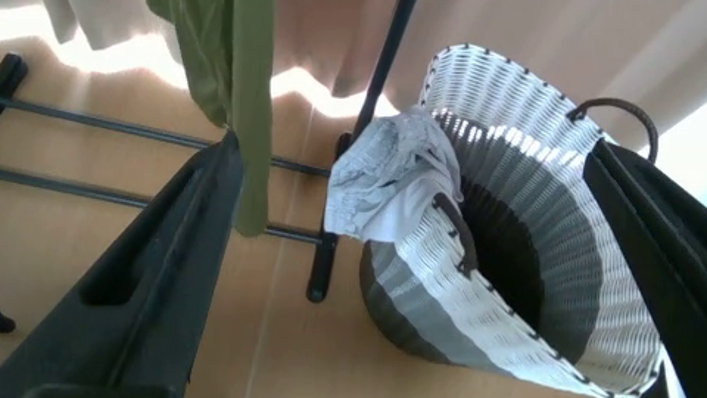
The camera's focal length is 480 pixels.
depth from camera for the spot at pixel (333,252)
0.969m
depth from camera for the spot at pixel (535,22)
0.897m
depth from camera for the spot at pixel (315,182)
1.034m
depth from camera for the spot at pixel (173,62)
1.067m
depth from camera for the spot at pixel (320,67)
1.080m
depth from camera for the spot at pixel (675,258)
0.127m
